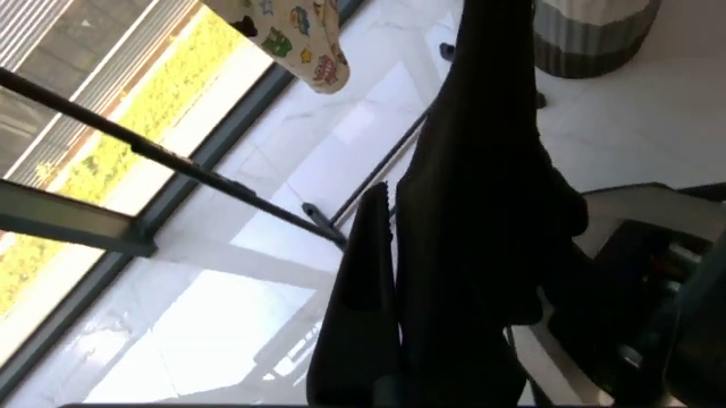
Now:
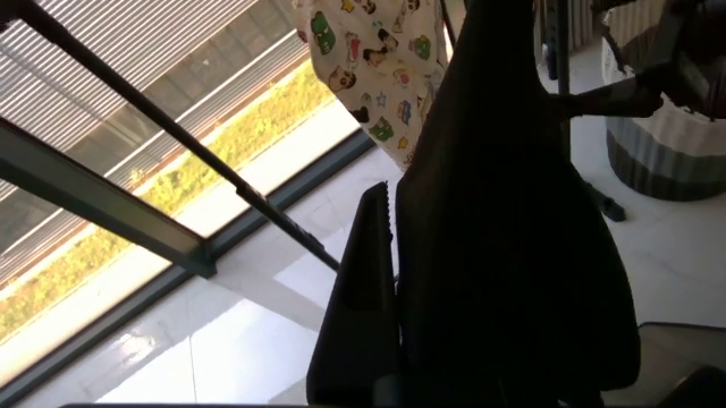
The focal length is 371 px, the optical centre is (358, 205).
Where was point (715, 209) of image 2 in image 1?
[628, 81]
